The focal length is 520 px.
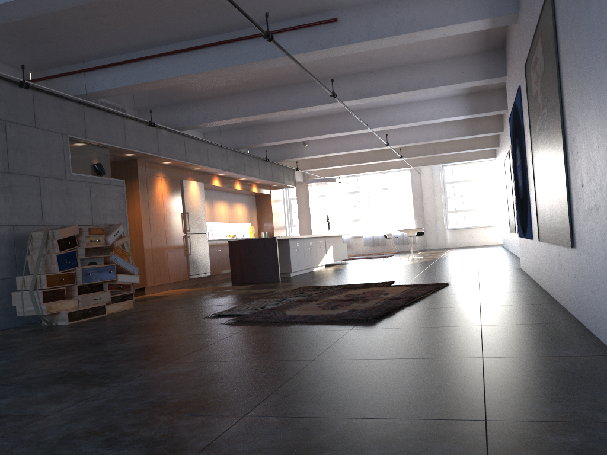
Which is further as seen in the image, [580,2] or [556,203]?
[556,203]

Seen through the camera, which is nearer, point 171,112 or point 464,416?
point 464,416

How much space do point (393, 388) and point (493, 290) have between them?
14.1 ft

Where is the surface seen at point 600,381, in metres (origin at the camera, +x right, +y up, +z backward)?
(1.35, -0.70, -2.58)

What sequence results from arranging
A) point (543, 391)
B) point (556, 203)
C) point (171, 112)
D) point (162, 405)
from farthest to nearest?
point (171, 112) > point (556, 203) > point (162, 405) > point (543, 391)

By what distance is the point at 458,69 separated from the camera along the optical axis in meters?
9.63

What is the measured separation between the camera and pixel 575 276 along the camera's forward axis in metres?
4.20

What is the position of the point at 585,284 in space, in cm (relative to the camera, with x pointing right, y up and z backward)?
(188, -33, -379)

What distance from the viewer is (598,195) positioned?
10.5ft

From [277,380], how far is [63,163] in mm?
6342

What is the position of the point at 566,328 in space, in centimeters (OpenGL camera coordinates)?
(180, -67, -392)

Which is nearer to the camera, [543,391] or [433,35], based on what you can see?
[543,391]

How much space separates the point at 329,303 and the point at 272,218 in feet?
36.2

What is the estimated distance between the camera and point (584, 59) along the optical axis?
129 inches

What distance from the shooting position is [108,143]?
8.92 meters

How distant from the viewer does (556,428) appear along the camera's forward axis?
204cm

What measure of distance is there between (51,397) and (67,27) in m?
5.84

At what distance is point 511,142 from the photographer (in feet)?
30.4

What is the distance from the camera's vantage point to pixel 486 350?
342 cm

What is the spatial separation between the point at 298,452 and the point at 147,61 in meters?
7.56

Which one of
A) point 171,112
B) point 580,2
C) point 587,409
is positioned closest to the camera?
point 587,409

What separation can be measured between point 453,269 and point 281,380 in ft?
26.2

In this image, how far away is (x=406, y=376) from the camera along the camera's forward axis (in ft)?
9.70
